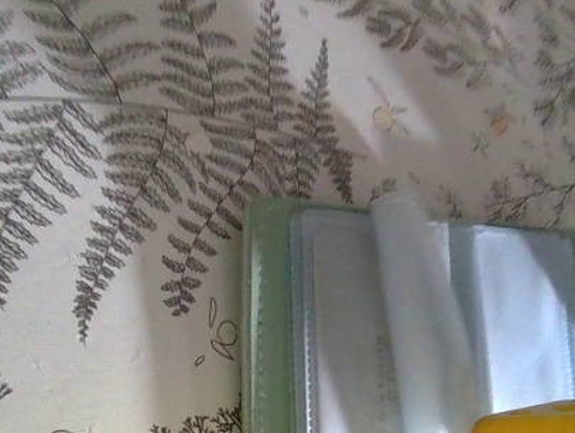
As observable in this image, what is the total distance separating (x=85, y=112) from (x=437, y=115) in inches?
4.82

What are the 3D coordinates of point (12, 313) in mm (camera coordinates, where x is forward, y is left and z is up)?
(104, 55, -19)

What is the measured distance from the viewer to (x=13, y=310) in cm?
10.4

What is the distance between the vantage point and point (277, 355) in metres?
0.128

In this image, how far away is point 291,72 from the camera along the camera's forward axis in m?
0.160

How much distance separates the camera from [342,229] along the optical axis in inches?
5.82

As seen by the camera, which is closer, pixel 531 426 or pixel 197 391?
pixel 197 391

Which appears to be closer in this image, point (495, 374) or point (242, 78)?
point (242, 78)

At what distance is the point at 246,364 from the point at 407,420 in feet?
0.166

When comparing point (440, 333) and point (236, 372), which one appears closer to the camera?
point (236, 372)

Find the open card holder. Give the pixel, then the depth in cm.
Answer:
(423,334), 15.2 cm

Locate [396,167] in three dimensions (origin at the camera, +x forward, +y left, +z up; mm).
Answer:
(179, -34, 15)

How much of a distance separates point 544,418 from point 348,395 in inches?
2.12

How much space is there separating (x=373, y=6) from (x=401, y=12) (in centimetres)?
1.3

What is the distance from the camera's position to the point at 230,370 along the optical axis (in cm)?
13.1

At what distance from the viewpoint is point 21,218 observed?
108 mm

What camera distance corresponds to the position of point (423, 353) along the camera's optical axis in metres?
0.151

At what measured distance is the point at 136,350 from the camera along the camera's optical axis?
4.62 inches
